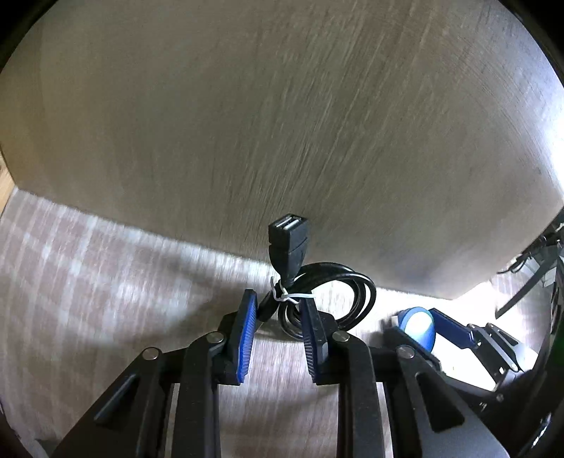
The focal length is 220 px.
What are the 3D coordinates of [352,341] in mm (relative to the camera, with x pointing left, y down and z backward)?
(-27, 38, -70)

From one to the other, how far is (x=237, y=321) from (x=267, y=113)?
8.6cm

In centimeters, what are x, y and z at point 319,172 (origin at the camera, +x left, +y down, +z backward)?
(-1.9, -3.0, -9.6)

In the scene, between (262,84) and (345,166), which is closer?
(262,84)

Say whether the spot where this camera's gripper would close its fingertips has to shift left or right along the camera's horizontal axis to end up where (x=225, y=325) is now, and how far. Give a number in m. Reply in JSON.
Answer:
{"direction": "left", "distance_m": 0.022}

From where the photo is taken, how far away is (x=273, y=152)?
91 millimetres

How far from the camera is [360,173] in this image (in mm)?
94

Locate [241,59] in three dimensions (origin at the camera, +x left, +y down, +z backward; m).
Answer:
(0.014, -0.067, -0.061)

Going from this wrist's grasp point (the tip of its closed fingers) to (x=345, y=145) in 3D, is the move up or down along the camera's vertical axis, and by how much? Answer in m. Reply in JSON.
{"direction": "up", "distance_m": 0.074}

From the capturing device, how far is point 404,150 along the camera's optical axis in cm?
8.1

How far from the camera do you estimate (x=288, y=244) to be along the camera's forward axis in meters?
0.093

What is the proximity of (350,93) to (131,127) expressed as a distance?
0.345 feet

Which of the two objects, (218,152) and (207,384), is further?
(218,152)

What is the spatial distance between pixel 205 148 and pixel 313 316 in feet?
0.294

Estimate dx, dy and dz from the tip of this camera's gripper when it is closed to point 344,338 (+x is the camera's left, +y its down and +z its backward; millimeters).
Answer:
(-25, 3, 58)

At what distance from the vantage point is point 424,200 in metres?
0.099

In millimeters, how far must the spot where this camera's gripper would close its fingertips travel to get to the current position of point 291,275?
33

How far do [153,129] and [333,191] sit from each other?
95 millimetres

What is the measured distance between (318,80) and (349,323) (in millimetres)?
128

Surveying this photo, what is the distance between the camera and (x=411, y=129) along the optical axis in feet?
0.240

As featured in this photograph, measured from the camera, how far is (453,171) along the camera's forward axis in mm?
83

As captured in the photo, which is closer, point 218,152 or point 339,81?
point 339,81

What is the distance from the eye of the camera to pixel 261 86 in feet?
0.228

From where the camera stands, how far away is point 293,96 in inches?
2.82

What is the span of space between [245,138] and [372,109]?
0.182ft
